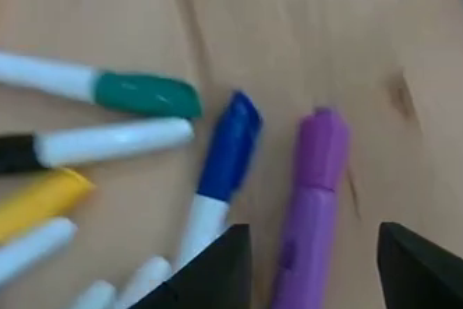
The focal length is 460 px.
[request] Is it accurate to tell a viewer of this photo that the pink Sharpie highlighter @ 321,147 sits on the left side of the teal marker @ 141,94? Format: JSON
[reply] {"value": "no"}
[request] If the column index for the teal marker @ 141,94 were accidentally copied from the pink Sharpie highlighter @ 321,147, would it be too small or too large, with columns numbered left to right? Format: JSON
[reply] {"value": "too large"}
